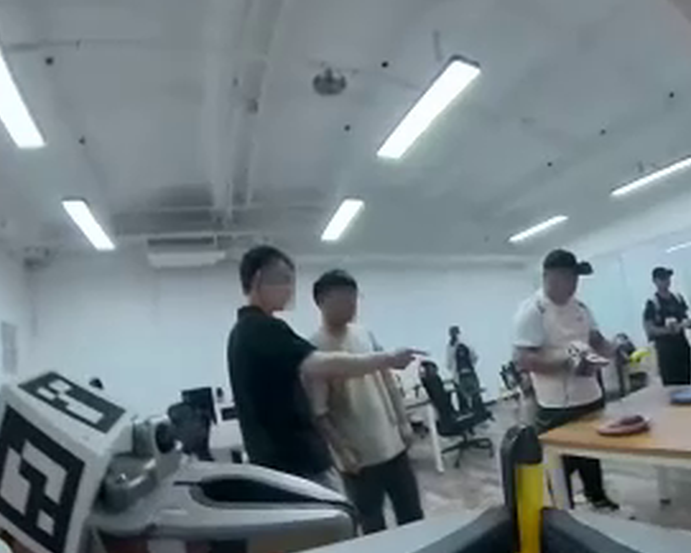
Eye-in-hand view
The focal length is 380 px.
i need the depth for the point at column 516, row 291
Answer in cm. About 548.9 cm
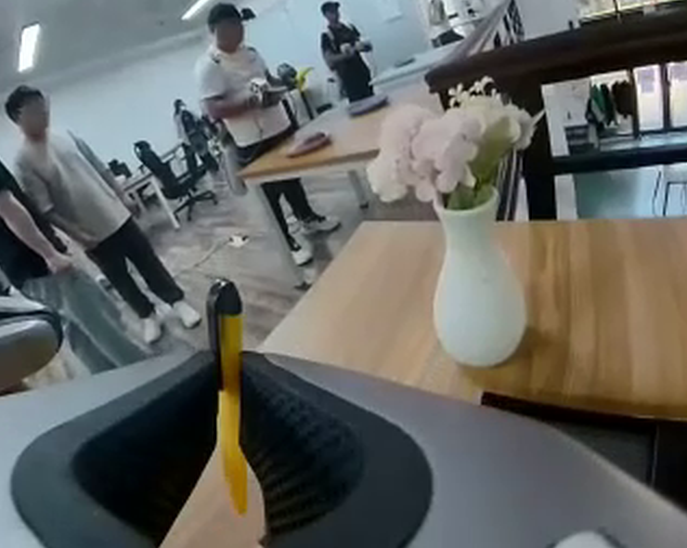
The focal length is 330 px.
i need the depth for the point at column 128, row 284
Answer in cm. About 163.5 cm
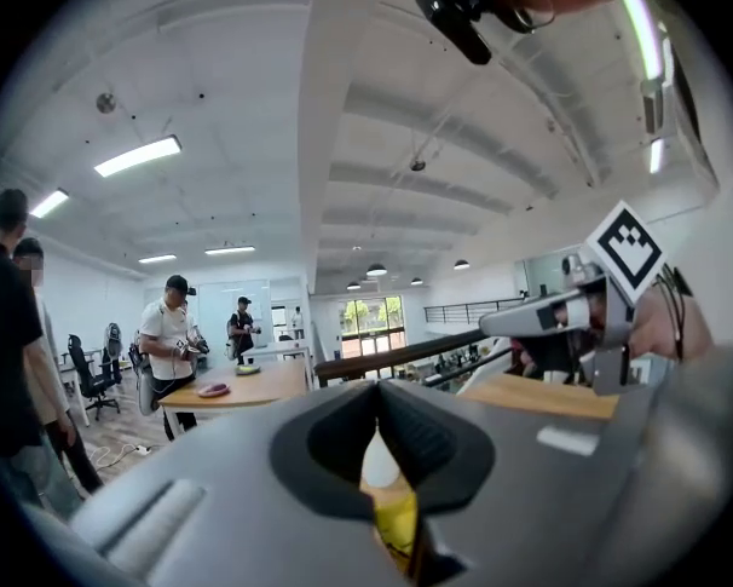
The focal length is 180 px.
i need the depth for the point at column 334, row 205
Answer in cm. About 410.8 cm
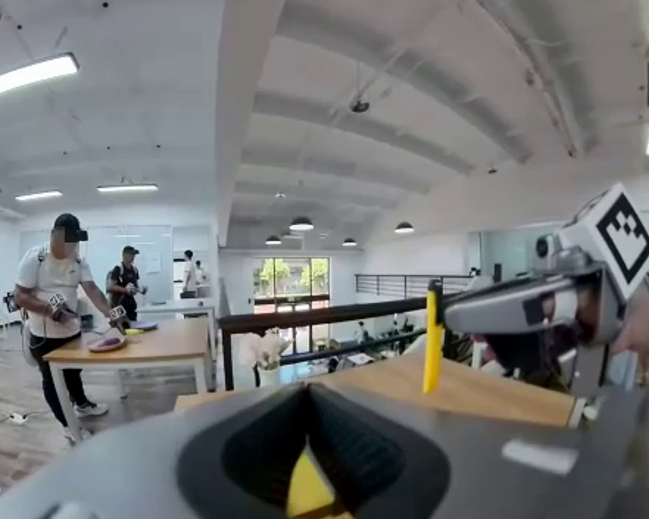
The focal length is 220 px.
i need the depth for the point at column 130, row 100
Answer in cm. About 209.8 cm
